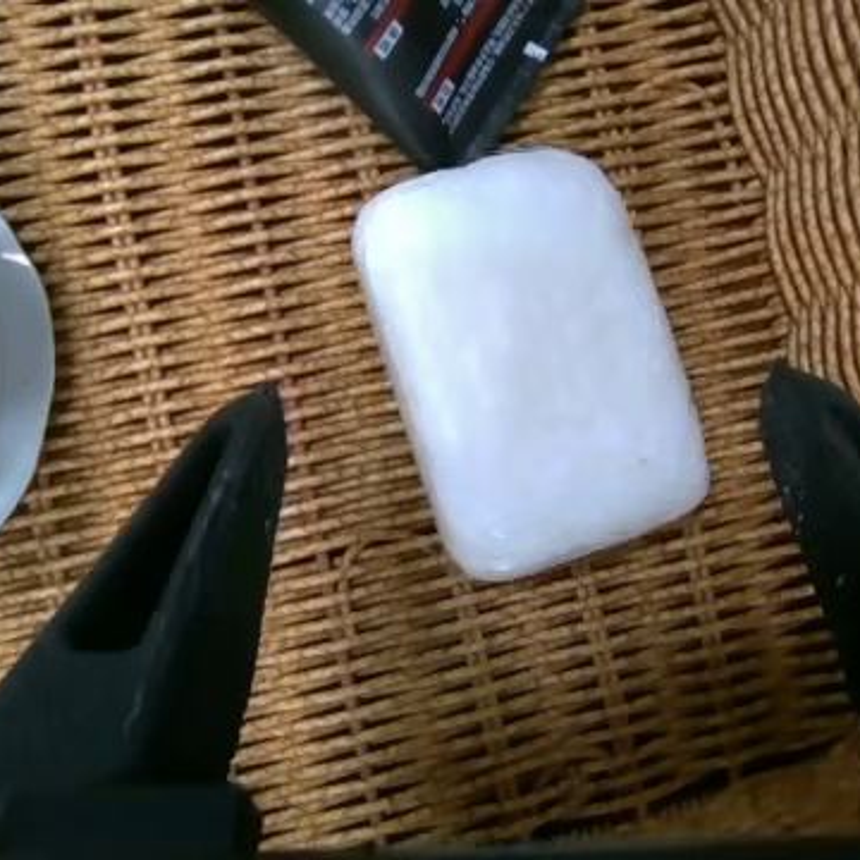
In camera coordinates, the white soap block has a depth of 16 cm.
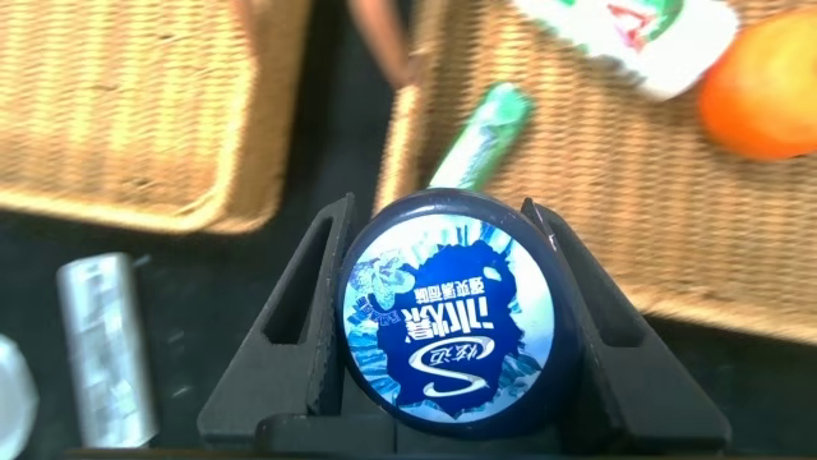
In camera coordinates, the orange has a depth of 20 cm.
